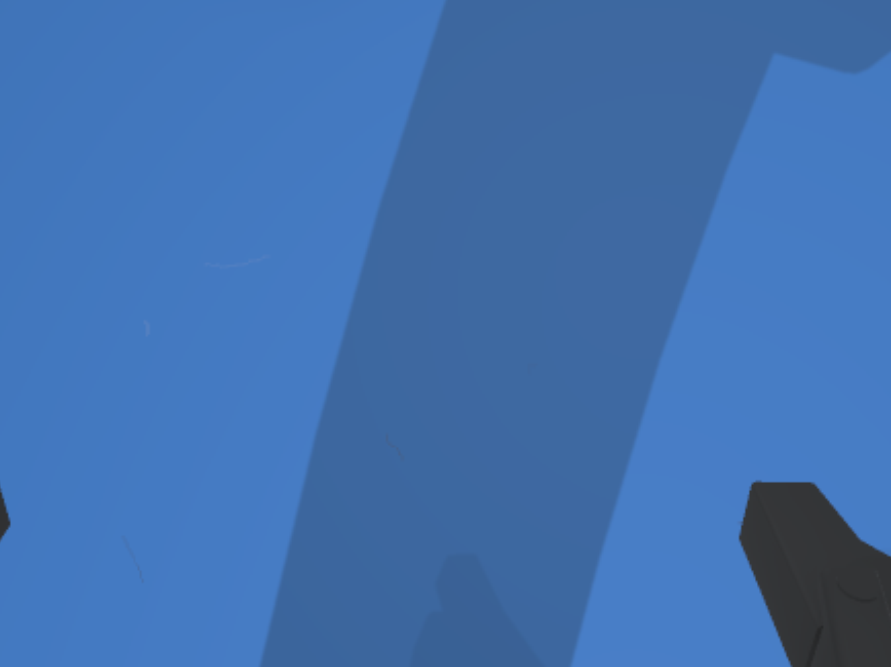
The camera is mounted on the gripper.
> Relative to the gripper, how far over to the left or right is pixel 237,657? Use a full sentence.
The left/right gap between the gripper fingers and pixel 237,657 measures 5.3 cm left.
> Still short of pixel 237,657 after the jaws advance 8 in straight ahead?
No.
